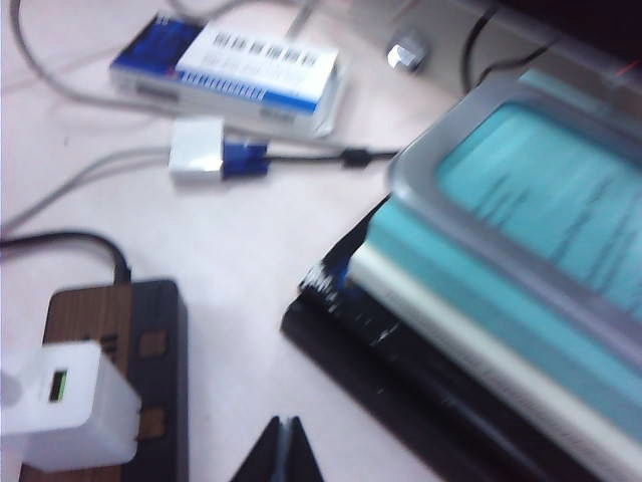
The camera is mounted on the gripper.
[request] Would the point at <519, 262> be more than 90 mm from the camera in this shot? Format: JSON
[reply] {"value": true}
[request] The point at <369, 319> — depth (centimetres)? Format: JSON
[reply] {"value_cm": 25.4}
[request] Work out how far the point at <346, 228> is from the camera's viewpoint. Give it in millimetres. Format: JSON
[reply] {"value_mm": 351}
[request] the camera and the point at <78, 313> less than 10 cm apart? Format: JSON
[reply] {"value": false}
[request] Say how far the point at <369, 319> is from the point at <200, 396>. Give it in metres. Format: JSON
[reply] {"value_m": 0.109}
